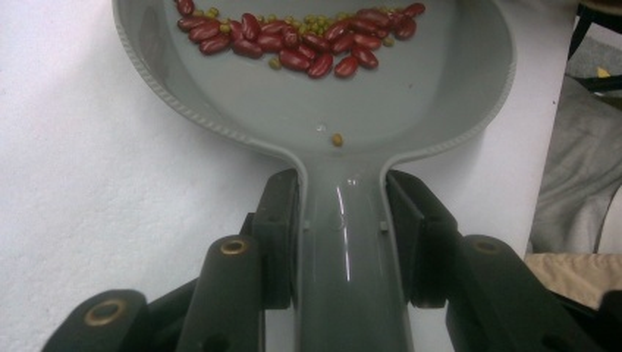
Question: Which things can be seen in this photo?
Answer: A grey scoop, red beans, small green beans, dark gripper fingers, a white surface and some grey fabric are in view.

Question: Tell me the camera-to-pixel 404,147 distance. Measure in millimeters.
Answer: About 120 mm.

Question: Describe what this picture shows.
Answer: A dark gripper grasps a grey scoop containing red beans and small green beans above a white surface.

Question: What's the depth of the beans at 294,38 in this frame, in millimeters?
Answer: About 157 mm.

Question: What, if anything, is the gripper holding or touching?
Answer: The gripper is holding a grey scoop by its handle.

